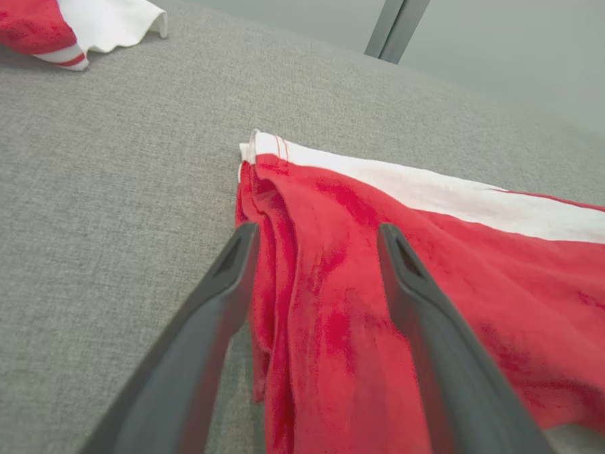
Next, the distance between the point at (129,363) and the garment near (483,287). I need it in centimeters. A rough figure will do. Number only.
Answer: 15
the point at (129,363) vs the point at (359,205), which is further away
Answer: point at (359,205)
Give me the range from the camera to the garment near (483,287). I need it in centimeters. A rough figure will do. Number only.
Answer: 15
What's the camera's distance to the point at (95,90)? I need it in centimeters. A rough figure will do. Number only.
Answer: 20
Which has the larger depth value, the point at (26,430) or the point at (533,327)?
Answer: point at (533,327)
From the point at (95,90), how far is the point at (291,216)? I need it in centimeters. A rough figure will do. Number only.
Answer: 15
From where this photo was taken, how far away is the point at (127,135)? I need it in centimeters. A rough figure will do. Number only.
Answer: 18
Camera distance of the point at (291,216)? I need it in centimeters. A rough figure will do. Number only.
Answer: 15
